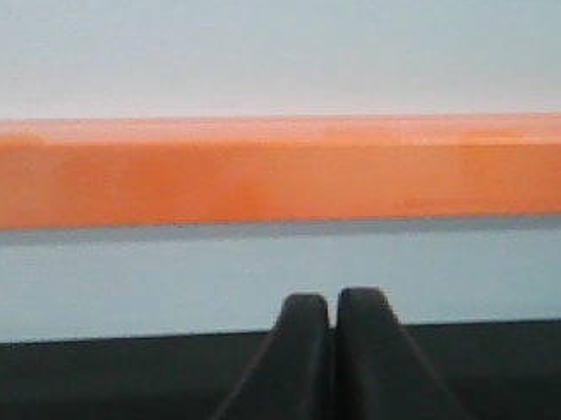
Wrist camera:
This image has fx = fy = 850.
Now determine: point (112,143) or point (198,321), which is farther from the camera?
That's point (198,321).
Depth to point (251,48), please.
22.7 cm from the camera.
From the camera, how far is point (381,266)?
About 25.0 cm.
